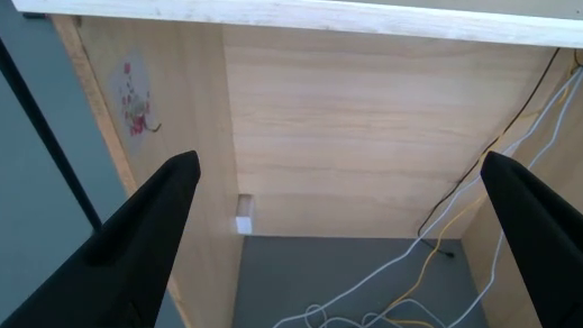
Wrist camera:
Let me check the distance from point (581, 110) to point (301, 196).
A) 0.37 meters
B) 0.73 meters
B
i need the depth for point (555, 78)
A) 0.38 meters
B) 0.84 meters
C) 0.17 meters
B
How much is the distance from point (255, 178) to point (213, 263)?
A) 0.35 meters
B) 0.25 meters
A
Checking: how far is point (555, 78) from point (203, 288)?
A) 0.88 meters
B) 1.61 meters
A
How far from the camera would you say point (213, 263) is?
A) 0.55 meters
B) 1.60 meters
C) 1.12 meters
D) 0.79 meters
D
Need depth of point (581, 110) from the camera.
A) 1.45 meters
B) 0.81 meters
B
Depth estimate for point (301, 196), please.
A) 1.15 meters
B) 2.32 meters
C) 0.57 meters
A
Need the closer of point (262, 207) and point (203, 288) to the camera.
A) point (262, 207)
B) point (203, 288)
B
